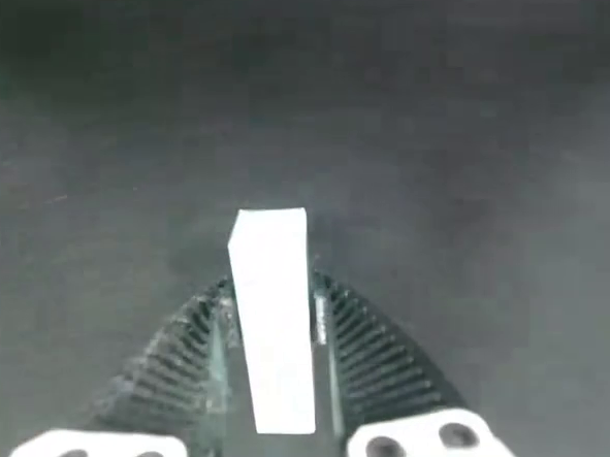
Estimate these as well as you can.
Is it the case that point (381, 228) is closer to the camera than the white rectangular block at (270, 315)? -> No.
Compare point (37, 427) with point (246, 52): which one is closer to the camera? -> Point (246, 52).
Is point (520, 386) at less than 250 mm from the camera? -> Yes.
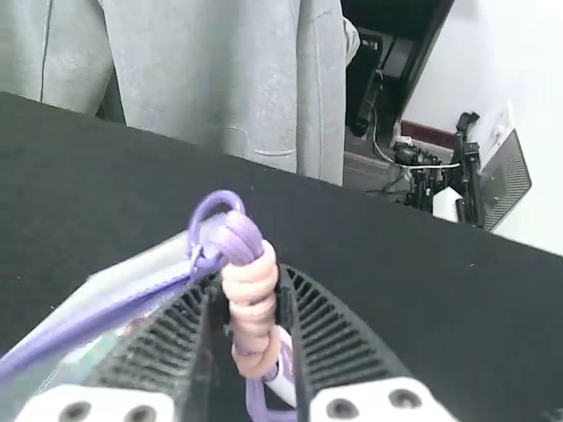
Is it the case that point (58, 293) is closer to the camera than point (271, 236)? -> Yes.
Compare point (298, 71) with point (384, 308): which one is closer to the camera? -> Point (384, 308).
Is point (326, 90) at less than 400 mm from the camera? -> No.
